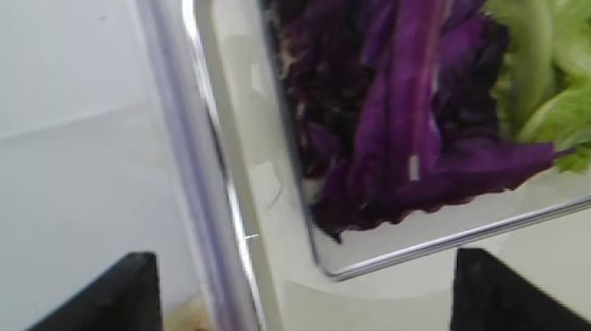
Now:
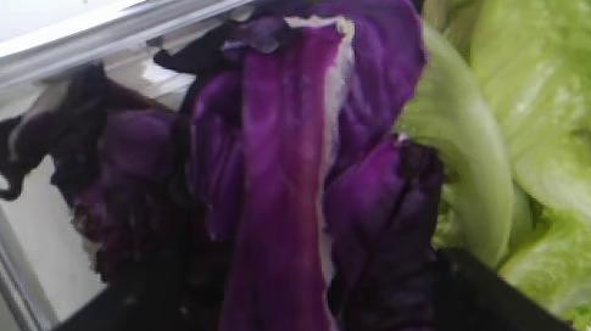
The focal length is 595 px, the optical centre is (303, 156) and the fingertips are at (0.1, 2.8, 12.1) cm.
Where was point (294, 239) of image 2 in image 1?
[420, 59]
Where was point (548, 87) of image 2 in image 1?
out of view
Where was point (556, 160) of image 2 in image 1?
[578, 39]
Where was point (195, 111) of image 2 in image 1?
out of view
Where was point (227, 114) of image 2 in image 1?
out of view
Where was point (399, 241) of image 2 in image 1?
[476, 78]
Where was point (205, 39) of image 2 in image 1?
out of view
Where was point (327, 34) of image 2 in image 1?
out of view
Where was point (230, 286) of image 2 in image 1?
[372, 88]
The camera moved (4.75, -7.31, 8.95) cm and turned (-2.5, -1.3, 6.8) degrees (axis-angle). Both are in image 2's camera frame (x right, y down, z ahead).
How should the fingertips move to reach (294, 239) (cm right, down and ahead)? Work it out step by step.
Match in image 1: (420, 59)
Lens distortion: small
With the camera's turn undone = (420, 59) rotated by (2.5, 1.3, -6.8) degrees = (421, 17)
Parallax in y = 17 - 239 = -222 px
Pixels from centre = 17 - 156 = -139 px
Depth = (focal length * move down - pixels from centre * move ahead) / parallax = (595 * (-7.31) - (-139) * 8.95) / (-222) = (-4349.45 - (-1244.05)) / (-222) = -3105.4 / (-222) = 14.0 cm
Right of the camera = (x - centre x) * depth / focal length = (294 - 303) * 14.0 / 595 = -0.2 cm
Down from the camera = (y - centre y) * depth / focal length = (239 - 156) * 14.0 / 595 = 2.0 cm
Offset = (right, down, depth) - fingertips = (-0.2, 2.0, 14.0) - (0.1, 2.8, 12.1) = (-0.3, -0.8, 1.9) cm
Would the fingertips close on that exact spot? no
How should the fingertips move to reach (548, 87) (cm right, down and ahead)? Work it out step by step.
Match in image 1: out of view, so can't triangulate
Depth by eye ~ 14.2 cm
Right of the camera = (x - centre x) * depth / focal length = (548 - 303) * 14.2 / 595 = 5.8 cm
Down from the camera = (y - centre y) * depth / focal length = (87 - 156) * 14.2 / 595 = -1.6 cm
Offset = (right, down, depth) - fingertips = (5.8, -1.6, 14.2) - (0.1, 2.8, 12.1) = (5.7, -4.4, 2.1) cm
Would the fingertips close on that exact spot? no
